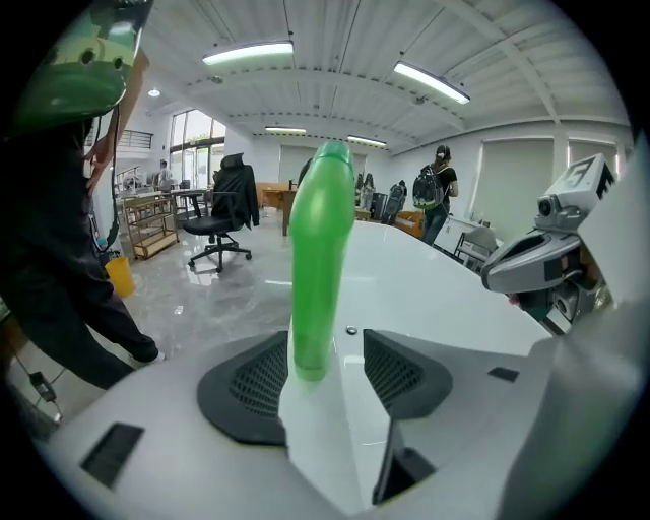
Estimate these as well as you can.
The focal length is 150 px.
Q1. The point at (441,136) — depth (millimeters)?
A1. Along the camera's viewing axis, the point at (441,136) is 2568 millimeters out.

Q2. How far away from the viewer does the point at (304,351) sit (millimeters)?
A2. From where the picture was taken, the point at (304,351) is about 122 millimeters away.

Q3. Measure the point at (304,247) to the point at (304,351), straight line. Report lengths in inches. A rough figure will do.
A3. The actual distance between the point at (304,247) and the point at (304,351) is close to 4 inches.

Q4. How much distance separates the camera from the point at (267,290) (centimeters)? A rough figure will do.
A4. In camera coordinates, the point at (267,290) has a depth of 115 centimeters.

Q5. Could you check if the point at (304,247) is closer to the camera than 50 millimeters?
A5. No

